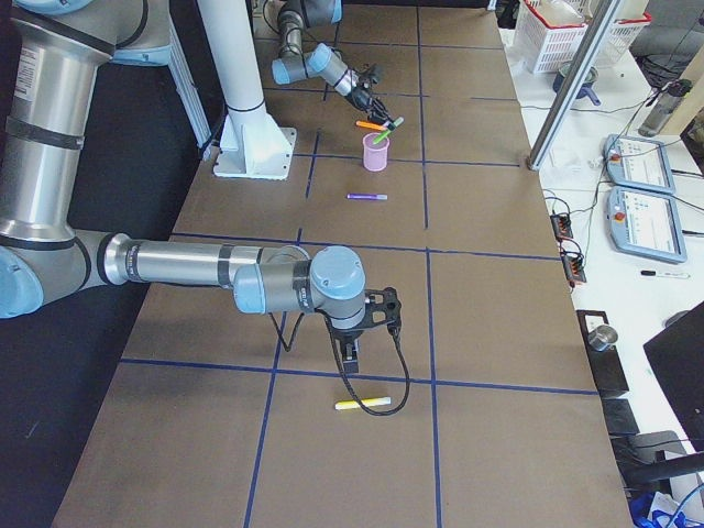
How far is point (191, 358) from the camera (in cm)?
104.1
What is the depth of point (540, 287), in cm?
116.4
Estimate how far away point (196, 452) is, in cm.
91.4
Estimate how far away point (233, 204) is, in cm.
134.8
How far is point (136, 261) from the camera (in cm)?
71.7
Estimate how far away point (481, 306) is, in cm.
112.8
